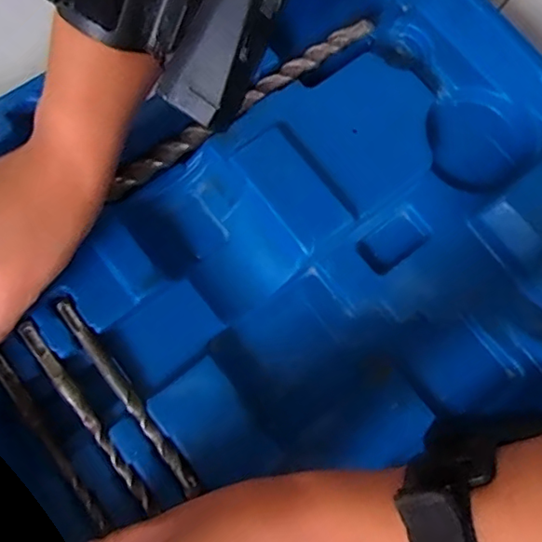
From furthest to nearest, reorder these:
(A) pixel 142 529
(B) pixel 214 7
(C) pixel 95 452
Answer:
(C) pixel 95 452 > (A) pixel 142 529 > (B) pixel 214 7

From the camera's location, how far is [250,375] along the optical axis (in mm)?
352

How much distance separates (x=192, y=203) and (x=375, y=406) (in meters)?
0.18

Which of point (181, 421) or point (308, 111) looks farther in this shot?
point (308, 111)

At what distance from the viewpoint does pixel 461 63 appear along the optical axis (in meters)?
0.41

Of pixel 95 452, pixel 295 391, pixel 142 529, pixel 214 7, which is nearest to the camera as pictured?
pixel 214 7

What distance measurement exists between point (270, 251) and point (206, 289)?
0.05m

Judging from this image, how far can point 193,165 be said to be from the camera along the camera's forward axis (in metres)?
0.38

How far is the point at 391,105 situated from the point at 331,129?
0.162 ft

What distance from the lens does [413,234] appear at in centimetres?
38.8

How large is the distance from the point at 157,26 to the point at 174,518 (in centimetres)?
22.7

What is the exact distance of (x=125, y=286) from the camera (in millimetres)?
342

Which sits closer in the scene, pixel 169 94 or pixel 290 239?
pixel 169 94

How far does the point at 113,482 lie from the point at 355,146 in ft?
0.85

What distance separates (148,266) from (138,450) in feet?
0.36

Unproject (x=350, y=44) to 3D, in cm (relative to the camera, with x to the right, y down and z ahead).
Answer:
(5.9, -16.8, 40.8)

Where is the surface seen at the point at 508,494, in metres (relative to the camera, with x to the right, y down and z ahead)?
(0.077, 0.072, 0.179)

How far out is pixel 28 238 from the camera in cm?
27.5

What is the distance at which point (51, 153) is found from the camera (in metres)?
0.27

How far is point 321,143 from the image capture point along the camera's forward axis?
0.37 m

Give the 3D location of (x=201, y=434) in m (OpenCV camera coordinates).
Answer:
(-0.041, 0.097, 0.329)

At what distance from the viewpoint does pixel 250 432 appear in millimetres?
335

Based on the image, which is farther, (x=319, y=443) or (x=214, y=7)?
(x=319, y=443)
